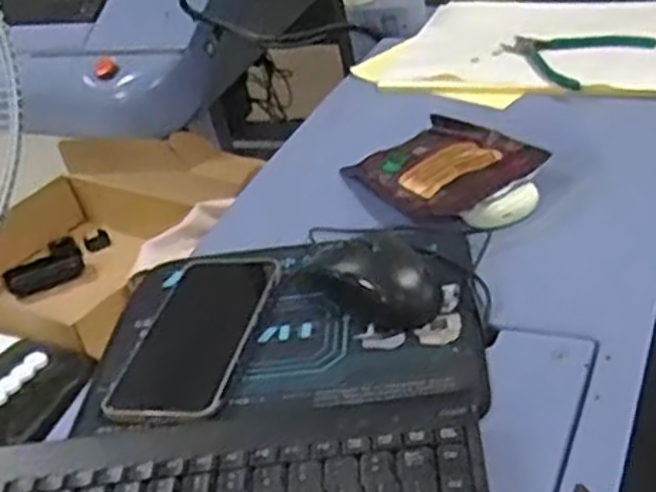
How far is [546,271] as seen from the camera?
59.9 cm

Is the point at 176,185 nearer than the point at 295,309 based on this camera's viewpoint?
No

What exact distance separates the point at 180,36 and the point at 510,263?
1.035 meters

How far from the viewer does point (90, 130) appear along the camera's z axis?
1.590 m

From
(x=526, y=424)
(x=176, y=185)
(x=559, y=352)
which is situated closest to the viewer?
(x=526, y=424)

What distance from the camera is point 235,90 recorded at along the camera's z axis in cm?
266.3

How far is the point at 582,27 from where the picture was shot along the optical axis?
0.893m

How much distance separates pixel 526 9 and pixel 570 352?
1.802ft

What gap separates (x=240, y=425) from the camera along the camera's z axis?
0.504 meters

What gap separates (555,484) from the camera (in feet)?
1.435

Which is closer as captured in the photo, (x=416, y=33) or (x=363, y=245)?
(x=363, y=245)

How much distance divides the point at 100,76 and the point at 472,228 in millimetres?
994

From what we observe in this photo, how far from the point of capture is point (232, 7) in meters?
1.535

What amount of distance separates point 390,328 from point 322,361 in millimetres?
49

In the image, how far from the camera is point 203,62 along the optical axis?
154.8 centimetres

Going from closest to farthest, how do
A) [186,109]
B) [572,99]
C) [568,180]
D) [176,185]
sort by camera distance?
[568,180]
[572,99]
[176,185]
[186,109]

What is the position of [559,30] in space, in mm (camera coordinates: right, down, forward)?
(241, -223, 900)

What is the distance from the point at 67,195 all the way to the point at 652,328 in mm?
989

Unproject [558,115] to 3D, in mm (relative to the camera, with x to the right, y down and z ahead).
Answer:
(210, -119, 789)

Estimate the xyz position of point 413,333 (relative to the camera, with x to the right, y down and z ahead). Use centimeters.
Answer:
(5.6, 5.7, 55.9)

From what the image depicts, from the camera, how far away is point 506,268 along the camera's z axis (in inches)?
23.79

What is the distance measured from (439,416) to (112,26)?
4.133 ft

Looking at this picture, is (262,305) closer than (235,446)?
No
